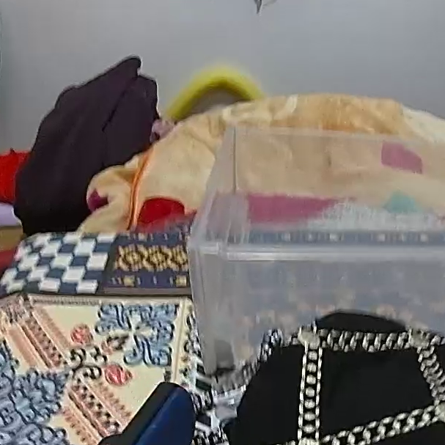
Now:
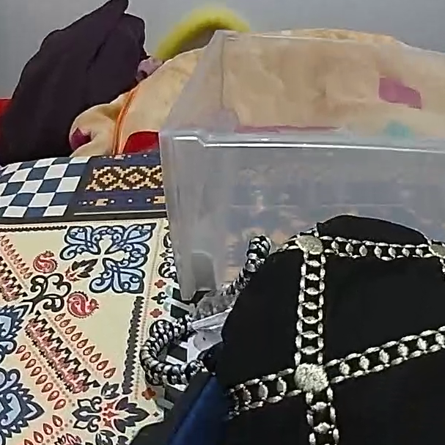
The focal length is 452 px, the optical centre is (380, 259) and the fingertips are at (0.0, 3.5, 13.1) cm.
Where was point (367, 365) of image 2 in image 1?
[353, 441]
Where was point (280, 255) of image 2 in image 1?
[286, 349]
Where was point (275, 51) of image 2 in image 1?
[284, 118]
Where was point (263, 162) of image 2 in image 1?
[274, 261]
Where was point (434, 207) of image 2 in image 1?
[425, 288]
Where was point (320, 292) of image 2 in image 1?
[318, 381]
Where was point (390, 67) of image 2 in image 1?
[393, 135]
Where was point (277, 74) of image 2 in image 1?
[286, 144]
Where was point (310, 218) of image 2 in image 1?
[314, 303]
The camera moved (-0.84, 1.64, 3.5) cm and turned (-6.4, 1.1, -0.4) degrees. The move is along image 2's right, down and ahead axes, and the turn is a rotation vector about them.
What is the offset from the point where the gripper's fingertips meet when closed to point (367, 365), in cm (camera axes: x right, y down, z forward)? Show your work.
Match in image 1: (353, 441)
Lens distortion: noticeable, but triangulation still works here
Without the rotation = (353, 441) rotated by (6.4, -1.1, 0.4) degrees = (344, 385)
Disparity in x = 344 - 367 = -23 px
Pixels from centre = 344 - 380 = -36 px
Depth = (focal length * move right - pixels from centre * move ahead) / disparity = (452 * (-0.84) - (-36) * 3.5) / (-23) = (-379.68 - (-126)) / (-23) = -253.68 / (-23) = 11.0 cm
Right of the camera = (x - centre x) * depth / focal length = (367 - 380) * 11.0 / 452 = -0.3 cm
Down from the camera = (y - centre y) * depth / focal length = (365 - 259) * 11.0 / 452 = 2.6 cm
From the fingertips = (right, down, depth) - fingertips = (-0.3, 2.6, 11.0) - (0.0, 3.5, 13.1) = (-0.3, -0.9, -2.1) cm
Between the fingers? maybe
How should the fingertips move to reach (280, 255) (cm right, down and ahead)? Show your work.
Match in image 1: (286, 349)
Lens distortion: too large to triangulate
Estimated depth ≈ 13.7 cm
Right of the camera = (x - centre x) * depth / focal length = (280 - 380) * 13.7 / 452 = -3.0 cm
Down from the camera = (y - centre y) * depth / focal length = (255 - 259) * 13.7 / 452 = -0.1 cm
From the fingertips = (right, down, depth) - fingertips = (-3.0, -0.1, 13.7) - (0.0, 3.5, 13.1) = (-3.0, -3.6, 0.6) cm
Between the fingers? no
